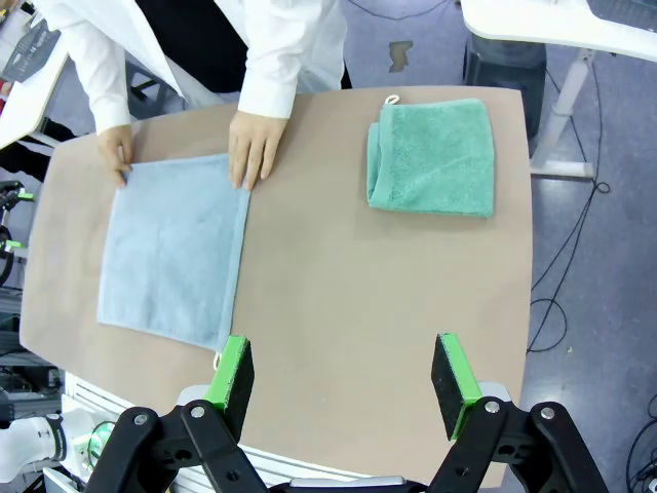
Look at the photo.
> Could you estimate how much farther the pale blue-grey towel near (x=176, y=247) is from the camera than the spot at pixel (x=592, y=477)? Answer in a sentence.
Compared with the spot at pixel (x=592, y=477), the pale blue-grey towel near (x=176, y=247) is farther from the lens by 57.6 cm.
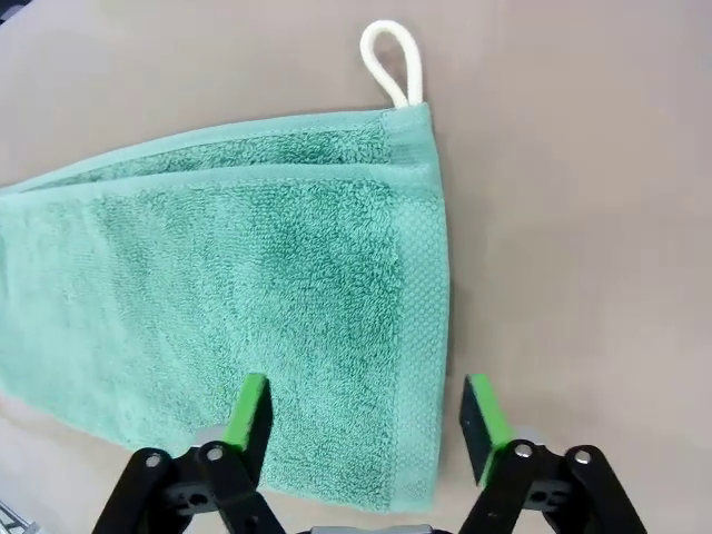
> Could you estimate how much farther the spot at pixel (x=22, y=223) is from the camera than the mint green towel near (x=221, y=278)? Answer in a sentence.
Compared with the mint green towel near (x=221, y=278), the spot at pixel (x=22, y=223) is farther from the lens by 2.9 cm.
